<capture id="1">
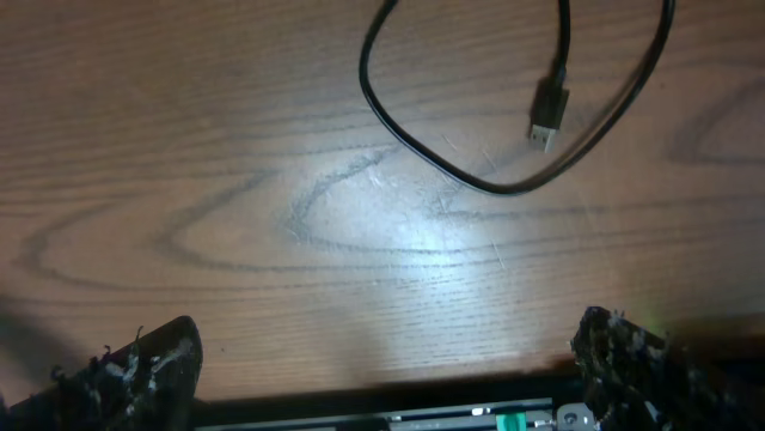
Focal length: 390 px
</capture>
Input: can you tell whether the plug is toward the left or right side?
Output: Right.
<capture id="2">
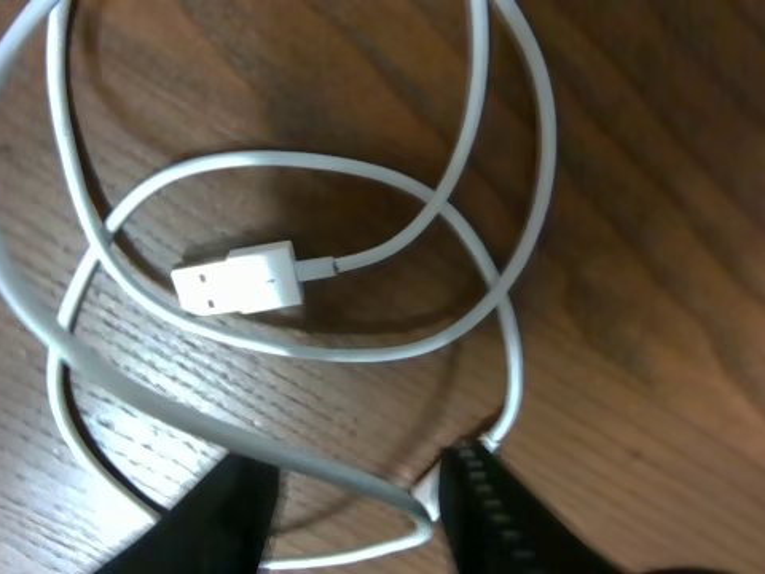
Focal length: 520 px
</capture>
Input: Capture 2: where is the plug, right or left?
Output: Left.
